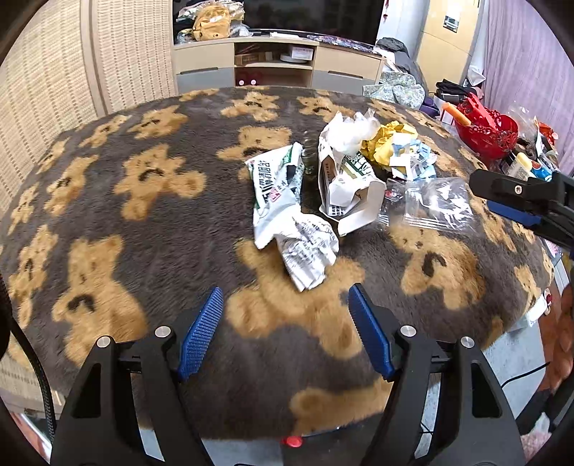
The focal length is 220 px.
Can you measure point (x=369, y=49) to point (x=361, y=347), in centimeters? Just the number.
167.0
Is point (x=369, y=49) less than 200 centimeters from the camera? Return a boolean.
true
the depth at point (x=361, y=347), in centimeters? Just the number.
13.0
